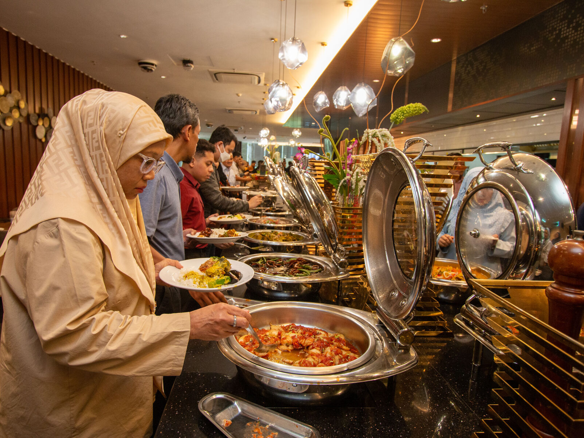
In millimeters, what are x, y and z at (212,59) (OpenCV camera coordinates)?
(-1649, -3288, 6876)

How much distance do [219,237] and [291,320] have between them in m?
1.24

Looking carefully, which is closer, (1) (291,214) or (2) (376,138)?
(2) (376,138)

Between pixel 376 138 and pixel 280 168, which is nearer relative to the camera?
pixel 376 138

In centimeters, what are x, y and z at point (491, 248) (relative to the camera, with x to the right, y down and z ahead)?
(76, 11, 132)

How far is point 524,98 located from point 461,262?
4.77 meters

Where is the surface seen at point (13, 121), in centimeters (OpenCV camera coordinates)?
(-488, -171, 571)

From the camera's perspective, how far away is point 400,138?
970 centimetres

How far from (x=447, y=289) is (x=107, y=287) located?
1502 millimetres

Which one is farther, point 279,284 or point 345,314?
point 279,284

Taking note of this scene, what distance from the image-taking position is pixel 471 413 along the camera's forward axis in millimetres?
971

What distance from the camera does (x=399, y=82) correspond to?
8.06 m

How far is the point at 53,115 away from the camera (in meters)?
6.96

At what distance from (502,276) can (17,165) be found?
7578mm

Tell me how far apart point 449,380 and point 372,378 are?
39cm

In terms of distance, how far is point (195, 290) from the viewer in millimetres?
1425

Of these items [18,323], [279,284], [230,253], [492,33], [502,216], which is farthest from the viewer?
[492,33]

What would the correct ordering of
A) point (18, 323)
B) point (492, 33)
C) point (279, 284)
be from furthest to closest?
point (492, 33) > point (279, 284) > point (18, 323)

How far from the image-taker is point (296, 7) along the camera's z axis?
4608 mm

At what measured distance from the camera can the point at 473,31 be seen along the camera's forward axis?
4.90 metres

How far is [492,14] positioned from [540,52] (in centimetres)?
79

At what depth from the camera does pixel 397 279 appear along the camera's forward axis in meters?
1.13

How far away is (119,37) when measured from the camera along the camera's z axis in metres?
5.66
